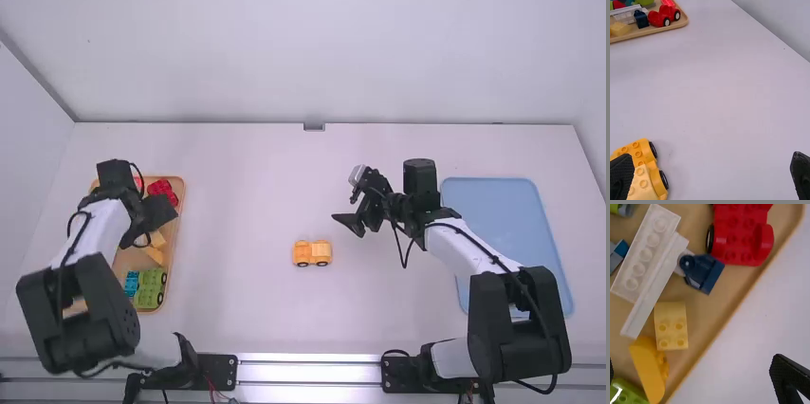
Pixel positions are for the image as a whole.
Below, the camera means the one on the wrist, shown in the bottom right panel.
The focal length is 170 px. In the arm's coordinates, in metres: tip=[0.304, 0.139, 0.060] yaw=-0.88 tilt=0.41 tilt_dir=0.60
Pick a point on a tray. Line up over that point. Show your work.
Tray: at (715, 322)
Going straight down, the gripper lands at: (689, 335)
Gap right in the image ≈ 0.031 m
Gap up in the image ≈ 0.011 m
Image right, in the arm's axes = (cos(yaw), sin(yaw)) = (cos(-0.88), sin(-0.88)) = (0.637, -0.771)
Image up, in the arm's axes = (-sin(yaw), cos(yaw)) = (0.771, 0.637)
Move = gap right × image right + gap up × image up = 0.031 × (0.637, -0.771) + 0.011 × (0.771, 0.637) = (0.028, -0.017) m
Goal = tip + move = (0.304, 0.139) + (0.028, -0.017) = (0.332, 0.122) m
Length of the move = √(0.028² + (-0.017)²) = 0.033 m
Lined up to begin with (within 0.02 m)? 0.033 ≥ 0.02, so no
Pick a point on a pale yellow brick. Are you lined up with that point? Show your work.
Pale yellow brick: at (671, 326)
Going straight down, the gripper lands at: (689, 335)
Gap right in the image ≈ -0.017 m
Gap up in the image ≈ 0.009 m
Image right, in the arm's axes = (cos(yaw), sin(yaw)) = (cos(-0.88), sin(-0.88)) = (0.637, -0.771)
Image up, in the arm's axes = (-sin(yaw), cos(yaw)) = (0.771, 0.637)
Move = gap right × image right + gap up × image up = -0.017 × (0.637, -0.771) + 0.009 × (0.771, 0.637) = (-0.004, 0.019) m
Goal = tip + move = (0.304, 0.139) + (-0.004, 0.019) = (0.300, 0.158) m
Length of the move = √((-0.004)² + 0.019²) = 0.019 m
Lined up (within 0.02 m)? 0.019 < 0.02, so yes
